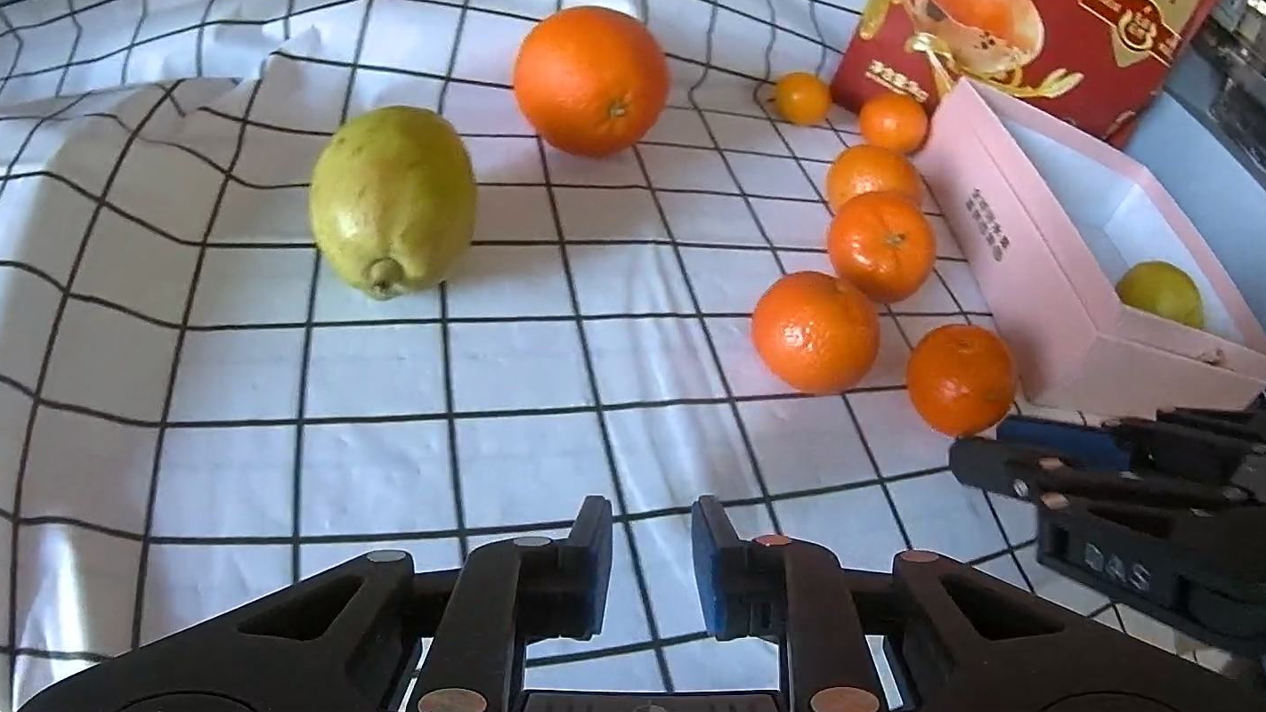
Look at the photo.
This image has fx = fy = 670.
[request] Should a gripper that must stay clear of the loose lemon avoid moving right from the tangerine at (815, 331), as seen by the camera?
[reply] no
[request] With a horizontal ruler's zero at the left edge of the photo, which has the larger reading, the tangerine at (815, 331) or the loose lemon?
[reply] the tangerine
